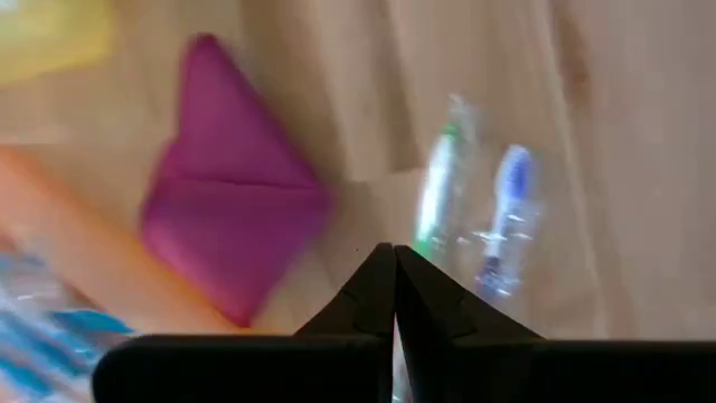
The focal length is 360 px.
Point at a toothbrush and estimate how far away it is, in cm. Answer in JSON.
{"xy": [512, 180], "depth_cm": 21.5}
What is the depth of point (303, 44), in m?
0.22
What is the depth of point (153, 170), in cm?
23.2
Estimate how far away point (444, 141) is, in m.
0.22
